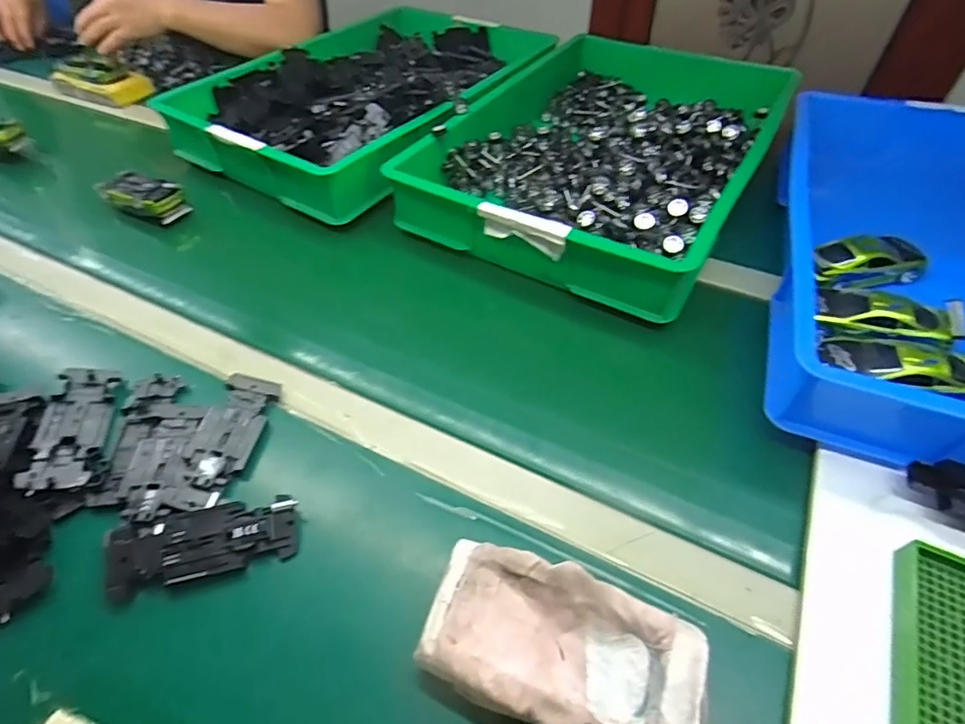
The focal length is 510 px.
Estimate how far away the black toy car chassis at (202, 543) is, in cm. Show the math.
Endpoints: (106, 569), (299, 516)
Real span ≈ 14.5 cm
Apparent span = √((299 − 106)² + (569 − 516)²) = 200 px
Distance from the camera = focal length × real span / apparent span = 510 × 14.5 / 200 = 37.0 cm
